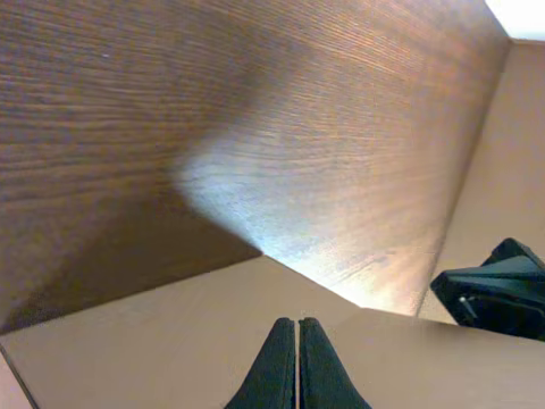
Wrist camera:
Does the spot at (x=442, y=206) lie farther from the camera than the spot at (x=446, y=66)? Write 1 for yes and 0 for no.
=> 1
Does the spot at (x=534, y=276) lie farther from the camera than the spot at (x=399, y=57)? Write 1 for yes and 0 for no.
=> 0
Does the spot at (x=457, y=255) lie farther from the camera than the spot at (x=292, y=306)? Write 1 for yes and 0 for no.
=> 1
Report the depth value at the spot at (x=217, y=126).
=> 23.9 cm
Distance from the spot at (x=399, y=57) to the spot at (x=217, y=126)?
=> 25.2 cm
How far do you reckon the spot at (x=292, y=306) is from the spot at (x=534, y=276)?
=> 15.5 cm
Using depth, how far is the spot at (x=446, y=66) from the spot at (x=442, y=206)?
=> 33.9 cm
